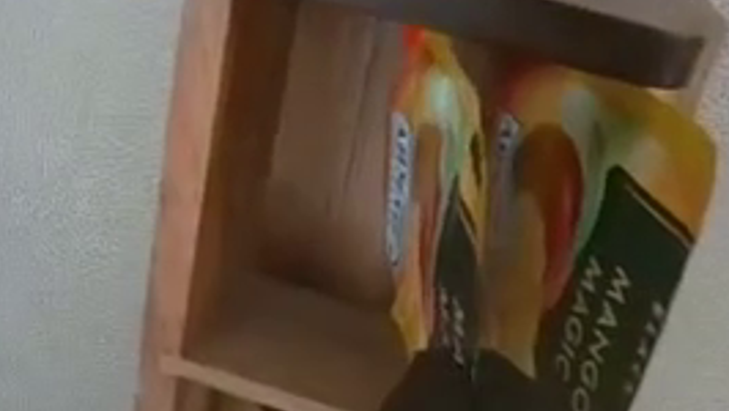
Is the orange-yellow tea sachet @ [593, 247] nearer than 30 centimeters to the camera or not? yep
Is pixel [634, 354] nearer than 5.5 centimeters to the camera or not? nope
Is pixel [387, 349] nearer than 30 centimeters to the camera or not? yep
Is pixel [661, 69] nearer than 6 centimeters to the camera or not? nope
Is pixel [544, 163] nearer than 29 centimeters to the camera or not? yep
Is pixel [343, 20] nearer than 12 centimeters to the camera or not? nope
